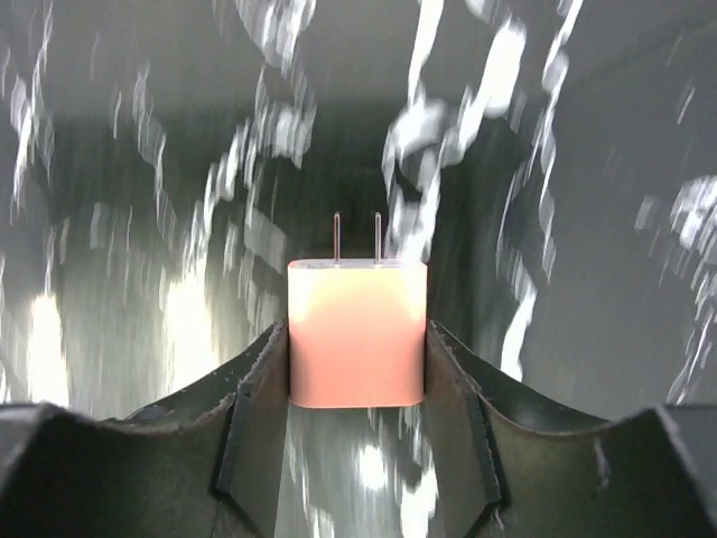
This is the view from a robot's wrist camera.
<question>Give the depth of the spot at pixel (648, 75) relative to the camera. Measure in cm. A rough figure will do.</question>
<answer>14</answer>
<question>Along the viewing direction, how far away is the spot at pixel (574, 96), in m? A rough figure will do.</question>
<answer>0.14</answer>
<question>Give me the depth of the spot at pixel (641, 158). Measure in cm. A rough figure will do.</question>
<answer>15</answer>
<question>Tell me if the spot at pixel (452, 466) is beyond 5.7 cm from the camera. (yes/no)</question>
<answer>yes</answer>
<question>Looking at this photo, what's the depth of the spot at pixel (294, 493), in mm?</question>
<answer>167</answer>
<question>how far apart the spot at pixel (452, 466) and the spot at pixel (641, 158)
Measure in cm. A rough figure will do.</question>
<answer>12</answer>
